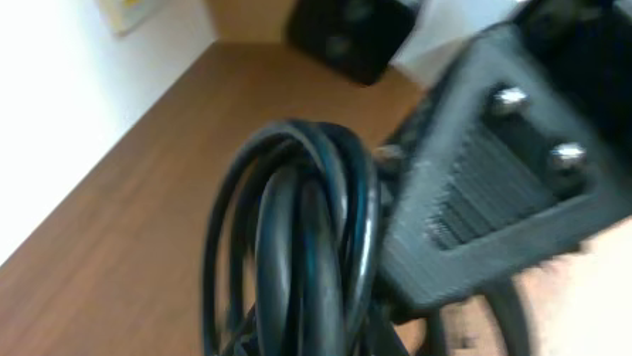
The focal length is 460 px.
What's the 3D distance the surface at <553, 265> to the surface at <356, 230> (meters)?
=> 0.442 m
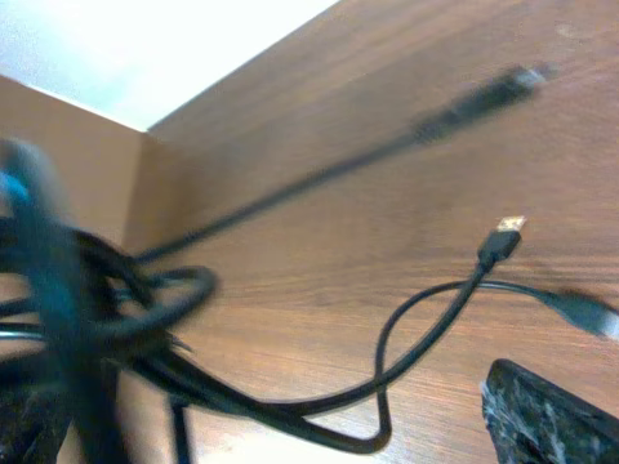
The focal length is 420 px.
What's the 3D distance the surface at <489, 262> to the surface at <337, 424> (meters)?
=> 0.215 m
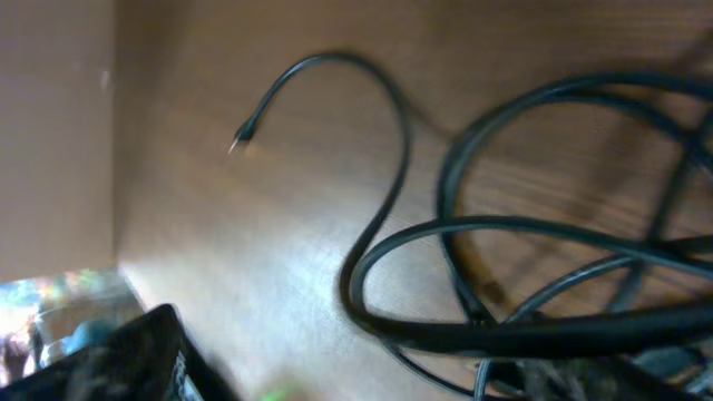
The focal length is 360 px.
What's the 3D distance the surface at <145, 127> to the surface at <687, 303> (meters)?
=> 0.657 m
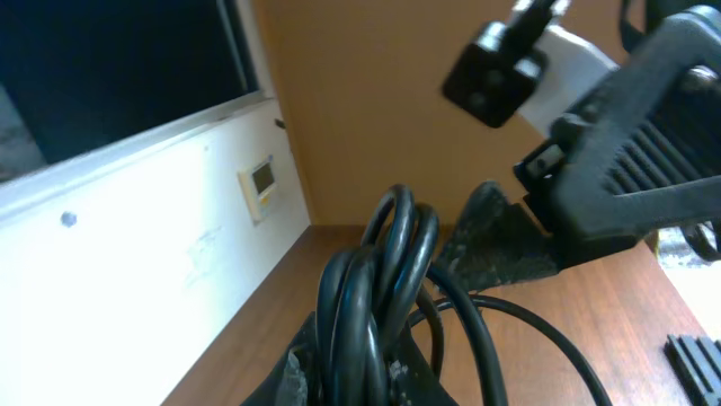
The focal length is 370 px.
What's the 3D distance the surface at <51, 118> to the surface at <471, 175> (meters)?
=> 1.315 m
